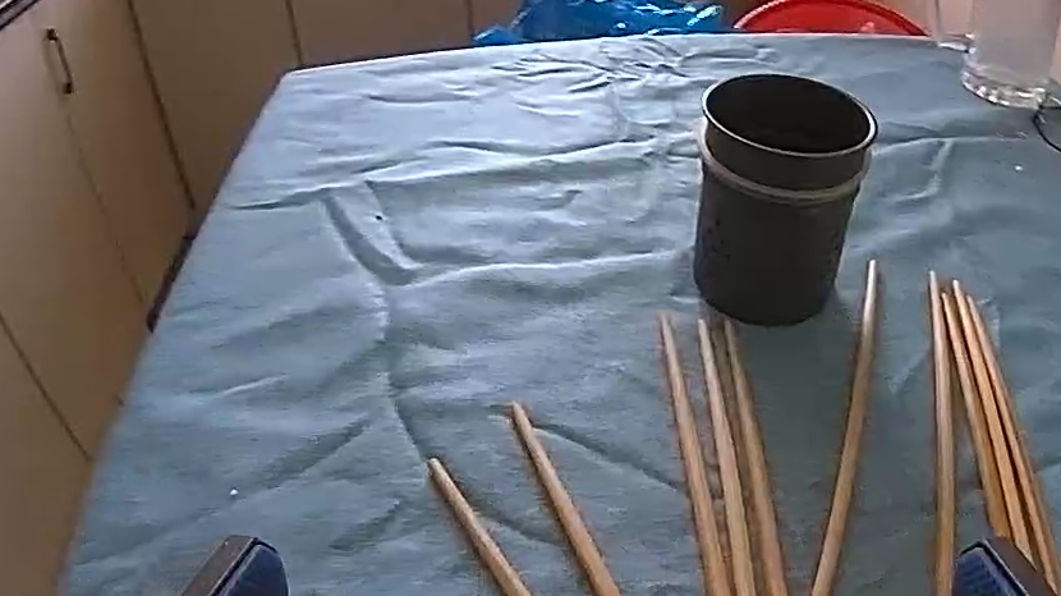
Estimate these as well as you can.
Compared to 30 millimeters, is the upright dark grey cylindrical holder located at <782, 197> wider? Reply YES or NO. YES.
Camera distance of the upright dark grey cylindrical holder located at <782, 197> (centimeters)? 33.0 centimeters.
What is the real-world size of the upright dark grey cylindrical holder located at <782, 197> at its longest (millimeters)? around 125 millimeters
